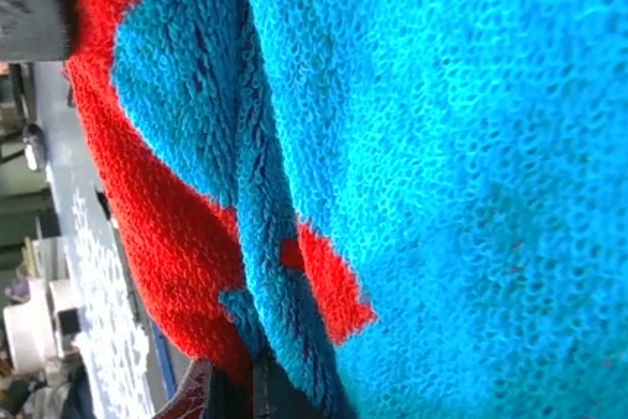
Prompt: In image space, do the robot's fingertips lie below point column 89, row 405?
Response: No.

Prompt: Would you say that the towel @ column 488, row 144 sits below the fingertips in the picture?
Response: No.

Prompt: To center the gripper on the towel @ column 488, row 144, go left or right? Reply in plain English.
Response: With the gripper as reference, the towel @ column 488, row 144 sits to the right.

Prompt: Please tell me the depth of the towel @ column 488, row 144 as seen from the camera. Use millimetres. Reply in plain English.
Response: The scene depth at the towel @ column 488, row 144 is 73 mm.

